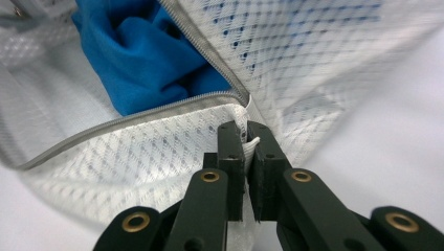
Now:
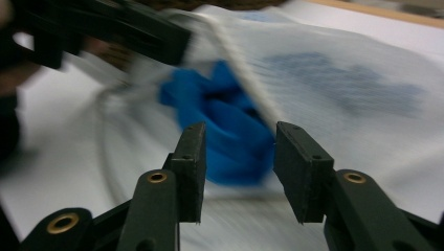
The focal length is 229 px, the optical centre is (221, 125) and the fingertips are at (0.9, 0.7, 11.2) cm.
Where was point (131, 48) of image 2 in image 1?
out of view
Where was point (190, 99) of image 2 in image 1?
[94, 21]
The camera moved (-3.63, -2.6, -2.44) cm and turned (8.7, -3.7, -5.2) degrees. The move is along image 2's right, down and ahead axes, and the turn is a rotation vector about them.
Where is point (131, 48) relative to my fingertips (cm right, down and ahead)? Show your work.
In image 1: out of view, so can't triangulate
Depth by eye ~ 13.7 cm
Right of the camera = (x - centre x) * depth / focal length = (131 - 221) * 13.7 / 229 = -5.4 cm
Down from the camera = (y - centre y) * depth / focal length = (48 - 125) * 13.7 / 229 = -4.6 cm
From the fingertips = (right, down, depth) - fingertips = (-5.4, -4.6, 13.7) - (0.9, 0.7, 11.2) = (-6.3, -5.3, 2.5) cm
If I closed now, would that point be between the fingertips? no
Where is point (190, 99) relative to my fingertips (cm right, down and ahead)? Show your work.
In image 1: (94, 21)
Lens distortion: small
Corrected for the turn = (94, 21) rotated by (-8.7, 3.7, 5.2) degrees = (127, 54)
Shift in x = 127 - 190 = -63 px
Pixels from centre = 127 - 221 = -94 px
Depth = (focal length * move right - pixels from centre * move ahead) / shift = (229 * (-3.63) - (-94) * (-2.44)) / (-63) = (-831.27 - 229.36) / (-63) = -1060.63 / (-63) = 16.8 cm
Right of the camera = (x - centre x) * depth / focal length = (190 - 221) * 16.8 / 229 = -2.3 cm
Down from the camera = (y - centre y) * depth / focal length = (99 - 125) * 16.8 / 229 = -1.9 cm
From the fingertips = (right, down, depth) - fingertips = (-2.3, -1.9, 16.8) - (0.9, 0.7, 11.2) = (-3.2, -2.6, 5.6) cm
If I closed now, would that point be between the fingertips? no
